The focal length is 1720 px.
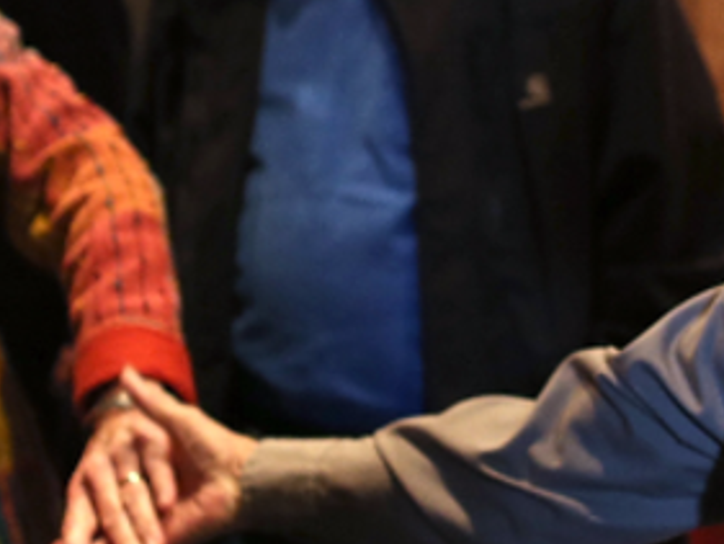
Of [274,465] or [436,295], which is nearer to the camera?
[274,465]

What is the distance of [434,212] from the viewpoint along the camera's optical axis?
7.74 feet

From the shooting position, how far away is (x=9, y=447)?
7.09ft

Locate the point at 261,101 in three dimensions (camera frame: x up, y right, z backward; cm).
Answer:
(25, -15, -252)

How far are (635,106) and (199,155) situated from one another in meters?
0.64

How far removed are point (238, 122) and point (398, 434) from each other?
77 centimetres

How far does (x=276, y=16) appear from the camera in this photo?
8.34 feet

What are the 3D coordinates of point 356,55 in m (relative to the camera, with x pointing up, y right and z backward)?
(0.31, -0.01, -2.46)

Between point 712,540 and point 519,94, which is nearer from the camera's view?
point 519,94

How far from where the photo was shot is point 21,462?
218cm

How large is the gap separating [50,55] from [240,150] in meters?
0.79

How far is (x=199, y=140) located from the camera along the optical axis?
256 cm

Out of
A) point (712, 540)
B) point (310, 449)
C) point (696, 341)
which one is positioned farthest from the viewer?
point (712, 540)

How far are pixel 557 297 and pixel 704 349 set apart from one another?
2.63 feet

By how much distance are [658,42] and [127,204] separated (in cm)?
80

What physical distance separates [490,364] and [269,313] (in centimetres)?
32

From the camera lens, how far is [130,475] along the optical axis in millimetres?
1944

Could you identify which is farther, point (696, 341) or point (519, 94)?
point (519, 94)

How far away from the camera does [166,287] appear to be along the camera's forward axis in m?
2.12

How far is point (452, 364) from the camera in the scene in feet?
7.71

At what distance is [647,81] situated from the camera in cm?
239

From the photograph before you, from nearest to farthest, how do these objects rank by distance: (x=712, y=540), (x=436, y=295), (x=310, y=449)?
(x=310, y=449) → (x=436, y=295) → (x=712, y=540)

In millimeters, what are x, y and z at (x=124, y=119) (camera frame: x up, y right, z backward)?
(272, -425, -3066)
